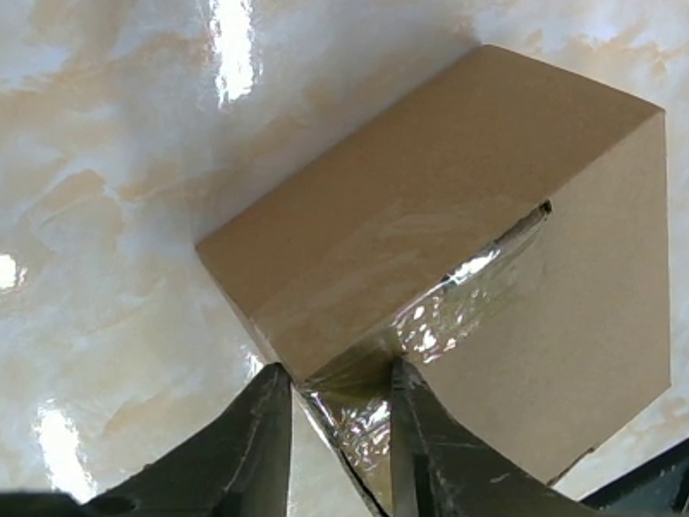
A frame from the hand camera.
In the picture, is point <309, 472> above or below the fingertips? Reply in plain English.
Point <309, 472> appears below the fingertips in the picture.
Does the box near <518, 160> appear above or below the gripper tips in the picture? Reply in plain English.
The box near <518, 160> appears above the gripper tips in the picture.
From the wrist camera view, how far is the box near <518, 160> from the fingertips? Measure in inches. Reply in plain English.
The gap from the gripper tips to the box near <518, 160> is around 2.5 inches.
